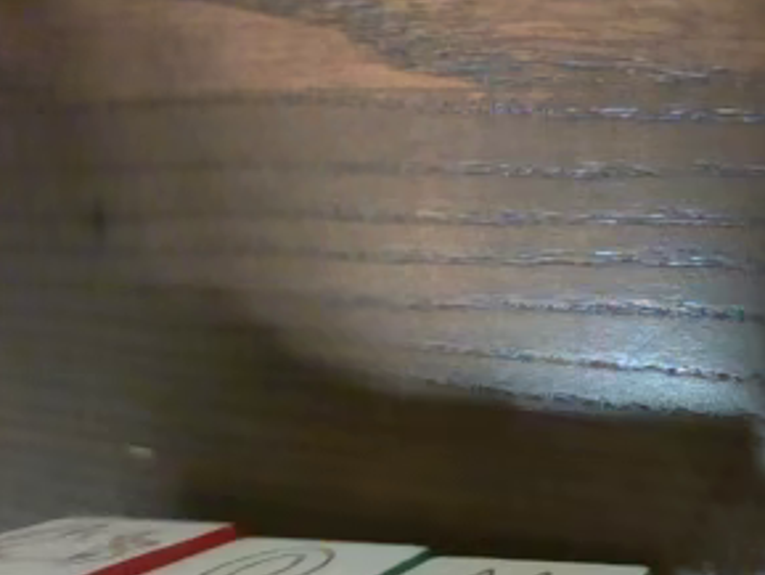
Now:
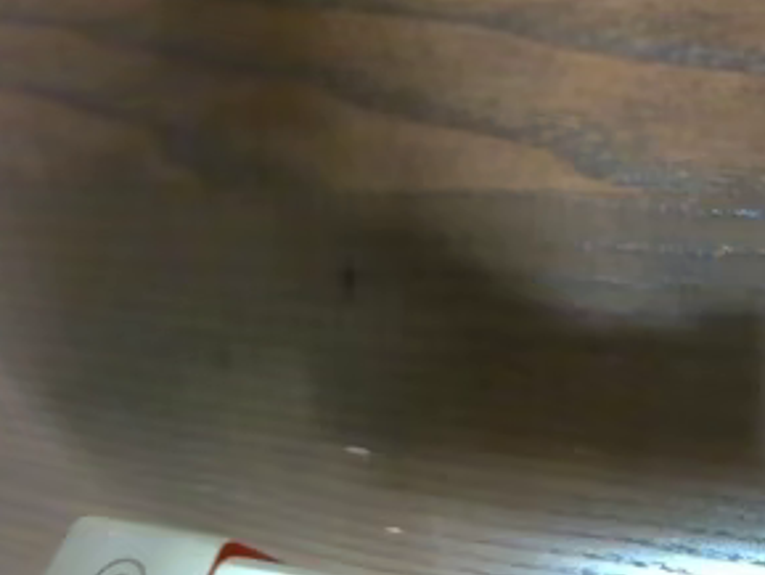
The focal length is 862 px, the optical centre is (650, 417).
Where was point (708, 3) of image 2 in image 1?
out of view
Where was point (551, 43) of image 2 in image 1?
out of view
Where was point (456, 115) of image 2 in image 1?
out of view
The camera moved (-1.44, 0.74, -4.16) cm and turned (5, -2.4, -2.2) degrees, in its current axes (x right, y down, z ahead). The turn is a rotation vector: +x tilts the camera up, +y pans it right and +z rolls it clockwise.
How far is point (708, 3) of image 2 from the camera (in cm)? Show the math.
Same point in image 1: out of view, so can't triangulate
Estimated depth: about 13.9 cm
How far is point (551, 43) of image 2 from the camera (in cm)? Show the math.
Same point in image 1: out of view, so can't triangulate
Estimated depth: about 14.9 cm
